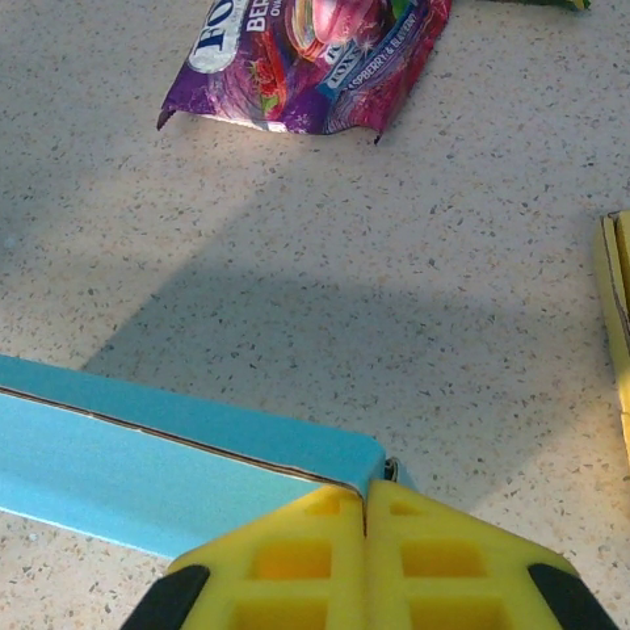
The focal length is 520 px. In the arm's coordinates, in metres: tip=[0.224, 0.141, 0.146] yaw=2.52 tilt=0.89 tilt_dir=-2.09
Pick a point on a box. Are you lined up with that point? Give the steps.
Box: pixel (154, 471)
Going straight down, the gripper lands at: (410, 532)
Gap right in the image ≈ -0.043 m
Gap up in the image ≈ 0.009 m
Image right, in the arm's axes = (cos(yaw), sin(yaw)) = (cos(2.52), sin(2.52)) = (-0.813, 0.582)
Image up, in the arm's axes = (-sin(yaw), cos(yaw)) = (-0.582, -0.813)
Move = gap right × image right + gap up × image up = -0.043 × (-0.813, 0.582) + 0.009 × (-0.582, -0.813) = (0.030, -0.032) m
Goal = tip + move = (0.224, 0.141) + (0.030, -0.032) = (0.254, 0.109) m
Length of the move = √(0.030² + (-0.032)²) = 0.044 m
Lined up (within 0.02 m)? 0.044 ≥ 0.02, so no
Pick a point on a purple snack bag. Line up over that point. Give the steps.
Purple snack bag: pixel (299, 66)
Going straight down, the gripper lands at: (410, 532)
Gap right in the image ≈ -0.049 m
Gap up in the image ≈ 0.248 m
Image right, in the arm's axes = (cos(yaw), sin(yaw)) = (cos(2.52), sin(2.52)) = (-0.813, 0.582)
Image up, in the arm's axes = (-sin(yaw), cos(yaw)) = (-0.582, -0.813)
Move = gap right × image right + gap up × image up = -0.049 × (-0.813, 0.582) + 0.248 × (-0.582, -0.813) = (-0.104, -0.230) m
Goal = tip + move = (0.224, 0.141) + (-0.104, -0.230) = (0.120, -0.089) m
Length of the move = √((-0.104)² + (-0.230)²) = 0.252 m
Lined up before moving (within 0.02 m)? 0.252 ≥ 0.02, so no
